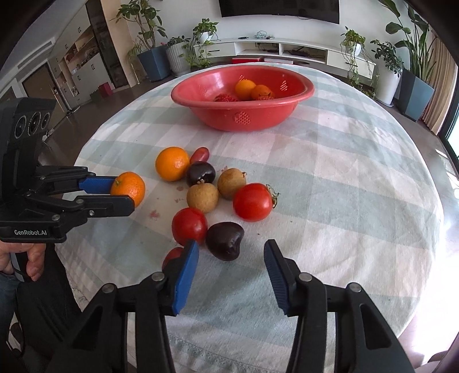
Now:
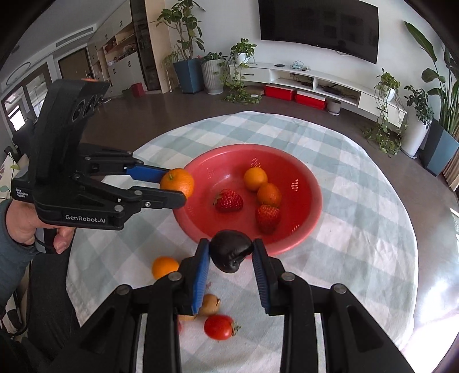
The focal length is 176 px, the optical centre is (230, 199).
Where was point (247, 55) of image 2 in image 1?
[210, 33]
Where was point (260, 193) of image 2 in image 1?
[254, 92]
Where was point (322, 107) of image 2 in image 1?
hidden
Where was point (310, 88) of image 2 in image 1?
[277, 54]
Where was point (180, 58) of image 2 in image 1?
[143, 49]
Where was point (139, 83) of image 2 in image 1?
[106, 83]
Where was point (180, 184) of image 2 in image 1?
moved
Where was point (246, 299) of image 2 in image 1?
[272, 173]
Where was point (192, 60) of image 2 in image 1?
[156, 48]
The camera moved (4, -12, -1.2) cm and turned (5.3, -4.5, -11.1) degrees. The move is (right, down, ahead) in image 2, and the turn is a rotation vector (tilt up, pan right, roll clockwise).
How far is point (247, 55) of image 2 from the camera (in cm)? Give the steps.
Same point in image 1: (210, 33)
Lens distortion: too large to triangulate
Depth by eye: about 153.0 cm
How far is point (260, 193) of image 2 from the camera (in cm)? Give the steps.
Same point in image 1: (254, 92)
Lens distortion: too large to triangulate
Depth by eye: about 24.9 cm
